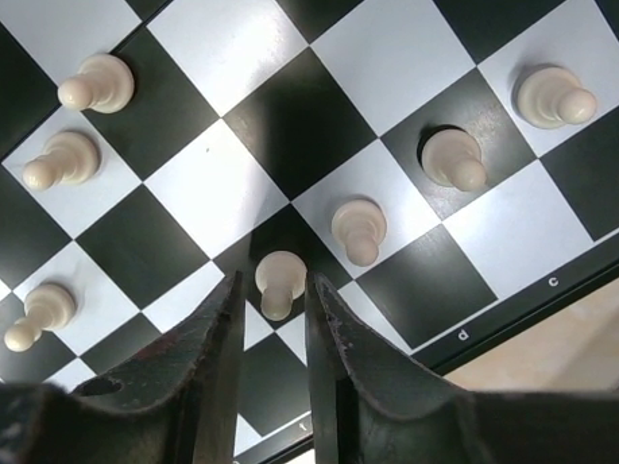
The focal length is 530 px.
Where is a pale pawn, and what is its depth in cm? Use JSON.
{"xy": [101, 87], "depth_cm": 13.6}
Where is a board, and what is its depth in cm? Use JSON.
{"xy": [302, 29], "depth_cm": 13.9}
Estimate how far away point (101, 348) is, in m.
0.18
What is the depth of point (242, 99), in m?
0.15
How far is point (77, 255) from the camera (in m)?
0.17
